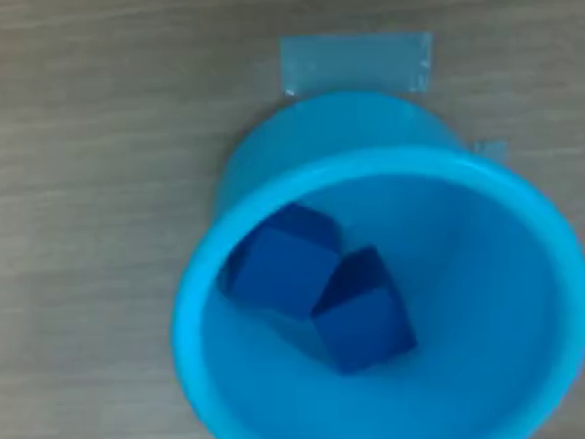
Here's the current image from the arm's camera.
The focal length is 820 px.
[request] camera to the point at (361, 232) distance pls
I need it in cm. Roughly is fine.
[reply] The point at (361, 232) sits about 26 cm away.
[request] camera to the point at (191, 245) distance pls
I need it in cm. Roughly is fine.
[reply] The point at (191, 245) sits about 27 cm away.
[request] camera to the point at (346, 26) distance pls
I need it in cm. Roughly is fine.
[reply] The point at (346, 26) sits about 24 cm away.
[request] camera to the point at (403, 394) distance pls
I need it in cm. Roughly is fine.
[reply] The point at (403, 394) sits about 25 cm away.
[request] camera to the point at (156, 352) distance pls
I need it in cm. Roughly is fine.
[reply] The point at (156, 352) sits about 28 cm away.
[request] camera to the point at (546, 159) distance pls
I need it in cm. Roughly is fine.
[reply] The point at (546, 159) sits about 26 cm away.
